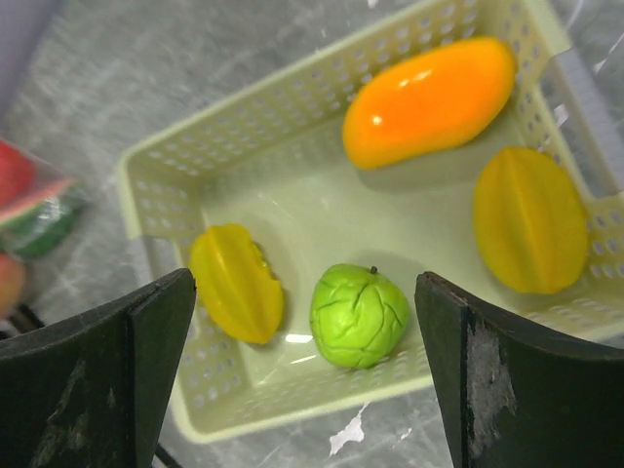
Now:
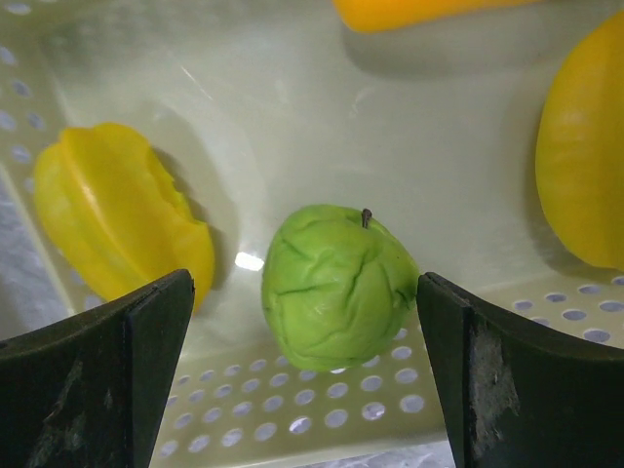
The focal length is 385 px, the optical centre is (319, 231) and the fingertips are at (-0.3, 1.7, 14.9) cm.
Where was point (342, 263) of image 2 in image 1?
[351, 287]
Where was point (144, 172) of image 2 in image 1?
[247, 248]
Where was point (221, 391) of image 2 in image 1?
[282, 399]
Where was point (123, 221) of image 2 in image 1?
[234, 272]
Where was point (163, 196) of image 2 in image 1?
[255, 262]
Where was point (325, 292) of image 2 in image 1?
[342, 303]
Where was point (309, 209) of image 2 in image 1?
[338, 265]
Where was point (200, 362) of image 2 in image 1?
[268, 387]
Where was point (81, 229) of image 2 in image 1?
[211, 279]
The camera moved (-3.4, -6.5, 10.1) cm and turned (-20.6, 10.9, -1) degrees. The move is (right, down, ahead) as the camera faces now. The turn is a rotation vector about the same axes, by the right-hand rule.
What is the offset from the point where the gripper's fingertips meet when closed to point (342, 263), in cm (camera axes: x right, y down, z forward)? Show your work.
In image 1: (351, 287)
Lens distortion: small
Without the rotation = (351, 287) rotated by (20.6, -10.9, 1) degrees = (277, 146)
Parallax in y = 146 − 263 = -117 px
Pixels from centre = 146 − 231 = -85 px
Depth = (focal length × move down − pixels from centre × move ahead) / parallax = (385 × (-6.5) − (-85) × 10.1) / (-117) = (-2502.5 − (-858.5)) / (-117) = -1644 / (-117) = 14.1 cm
Right of the camera = (x − centre x) × depth / focal length = (342 − 319) × 14.1 / 385 = 0.8 cm
Down from the camera = (y − centre y) × depth / focal length = (263 − 231) × 14.1 / 385 = 1.2 cm
From the fingertips = (right, down, depth) − fingertips = (0.8, 1.2, 14.1) − (-0.3, 1.7, 14.9) = (1.1, -0.5, -0.8) cm
Between the fingers? maybe
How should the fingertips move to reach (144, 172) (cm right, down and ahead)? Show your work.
In image 1: (247, 248)
Lens distortion: small
Without the rotation = (247, 248) rotated by (20.6, -10.9, 1) degrees = (161, 100)
Parallax in y = 100 − 172 = -72 px
Pixels from centre = 100 − 231 = -131 px
Depth = (focal length × move down − pixels from centre × move ahead) / parallax = (385 × (-6.5) − (-131) × 10.1) / (-72) = (-2502.5 − (-1323.1)) / (-72) = -1179.4 / (-72) = 16.4 cm
Right of the camera = (x − centre x) × depth / focal length = (144 − 319) × 16.4 / 385 = -7.5 cm
Down from the camera = (y − centre y) × depth / focal length = (172 − 231) × 16.4 / 385 = -2.5 cm
From the fingertips = (right, down, depth) − fingertips = (-7.5, -2.5, 16.4) − (-0.3, 1.7, 14.9) = (-7.2, -4.2, 1.5) cm
Between the fingers? no
